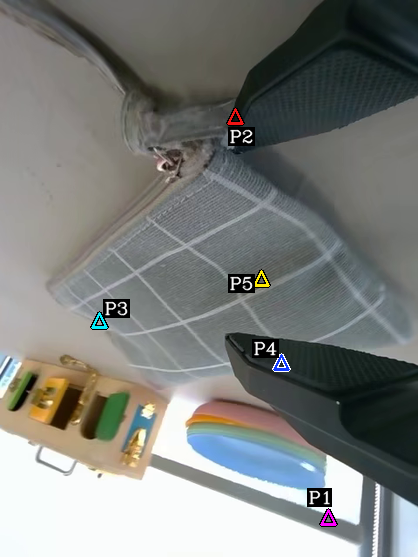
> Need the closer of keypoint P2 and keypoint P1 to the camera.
keypoint P2
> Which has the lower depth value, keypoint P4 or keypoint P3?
keypoint P4
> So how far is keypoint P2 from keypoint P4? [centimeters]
6.2
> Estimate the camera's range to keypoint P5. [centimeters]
14.0
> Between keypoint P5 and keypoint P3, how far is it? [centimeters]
15.1
